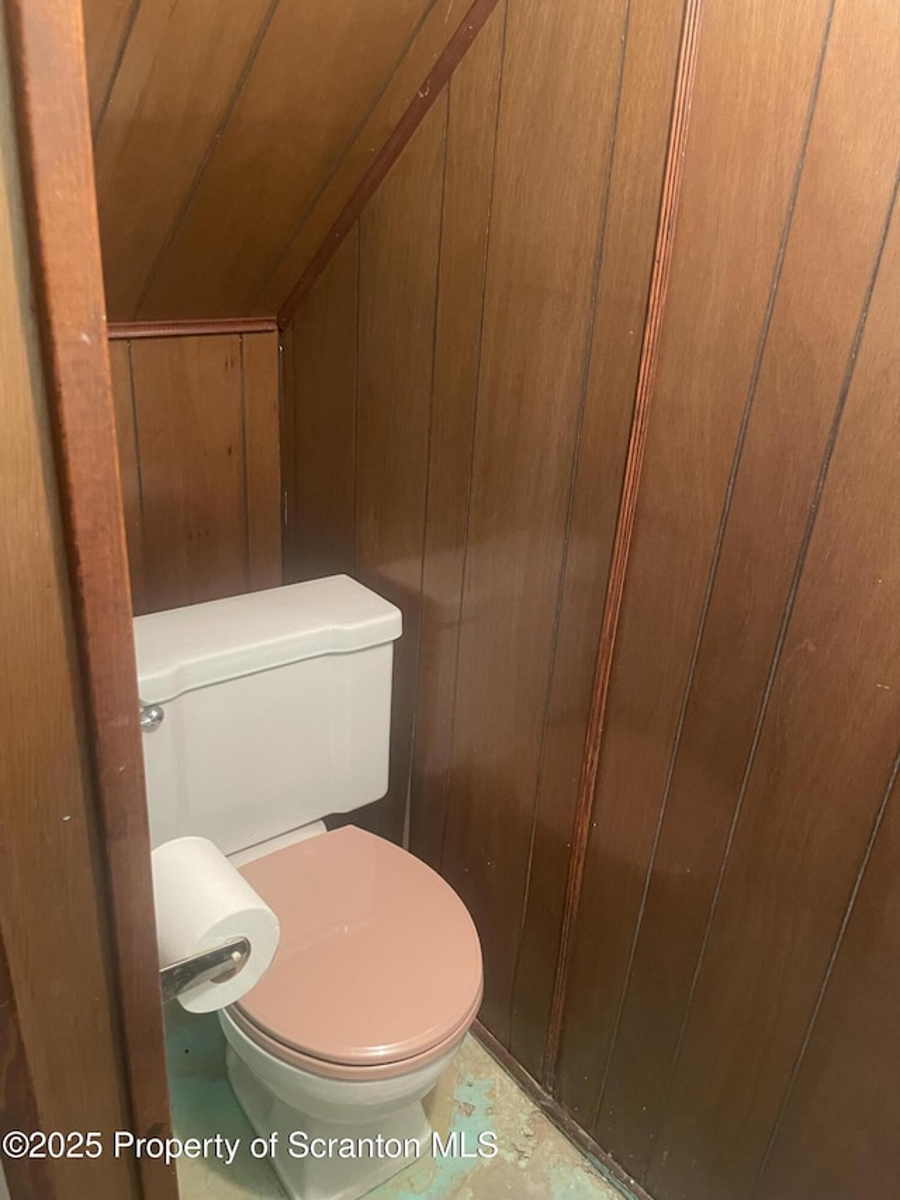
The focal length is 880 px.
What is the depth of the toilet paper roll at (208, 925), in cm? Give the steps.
Edges: (203, 837), (203, 1013)
Actual size: about 14.5 cm
Size in pixels = 1013 - 837 = 176 px
Depth = focal length * actual size / size in pixels = 880 * 14.5 / 176 = 72.5 cm
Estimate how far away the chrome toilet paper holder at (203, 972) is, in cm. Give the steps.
Edges: (160, 986), (249, 954)
Actual size: about 7.3 cm
Size in pixels = sqrt((249 - 160)^2 + (986 - 954)^2) = 95 px
Depth = focal length * actual size / size in pixels = 880 * 7.3 / 95 = 67.6 cm
